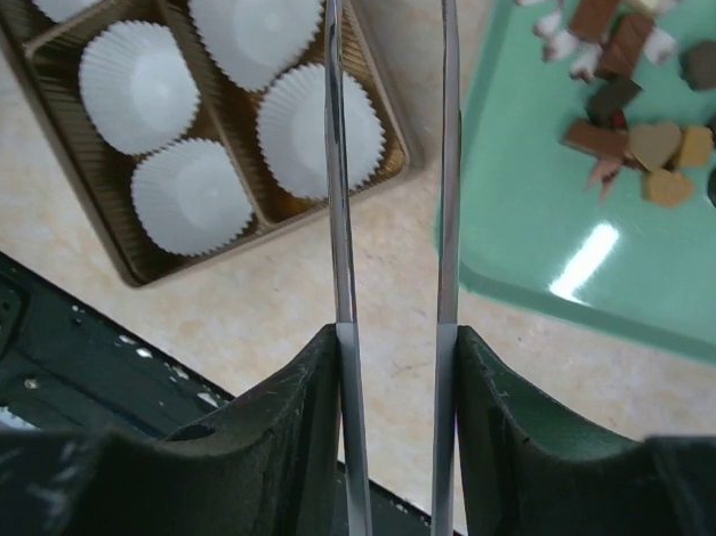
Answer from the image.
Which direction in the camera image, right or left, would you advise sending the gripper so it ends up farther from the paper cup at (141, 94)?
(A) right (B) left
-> A
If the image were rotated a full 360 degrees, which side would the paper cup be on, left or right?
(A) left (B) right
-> A
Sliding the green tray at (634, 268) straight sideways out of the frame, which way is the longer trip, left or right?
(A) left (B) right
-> A
